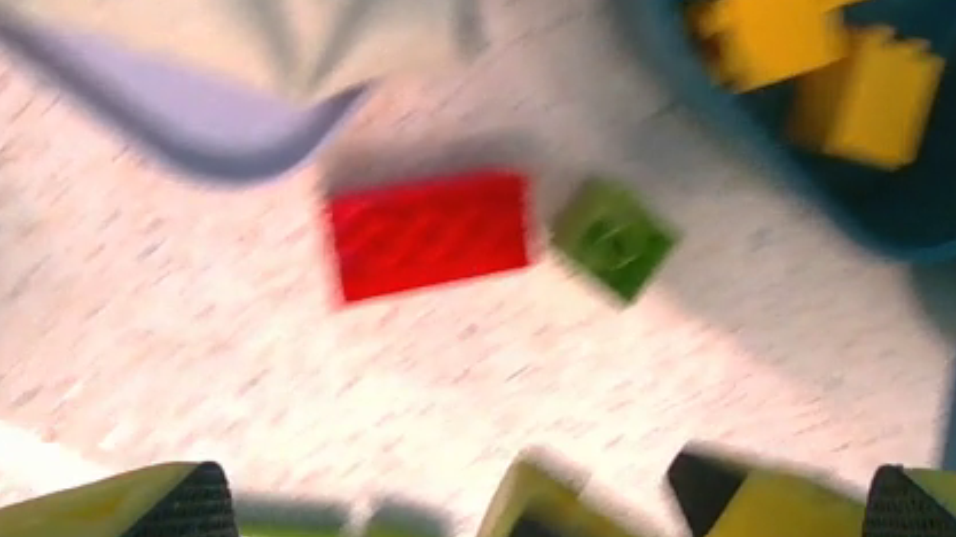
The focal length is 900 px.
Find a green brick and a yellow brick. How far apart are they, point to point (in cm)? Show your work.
Green brick: pixel (610, 237), depth ≈ 29.5 cm
Yellow brick: pixel (860, 111), depth ≈ 30.4 cm
Offset in the image plane ≈ 9.6 cm
Depth offset = 30.4 - 29.5 = 0.9 cm
Distance = sqrt(offset in the image plane^2 + depth offset^2) = sqrt(9.6^2 + 0.9^2) = 9.6 cm
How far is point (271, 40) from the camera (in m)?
0.25
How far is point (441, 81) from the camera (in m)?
0.29
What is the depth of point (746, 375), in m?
0.35
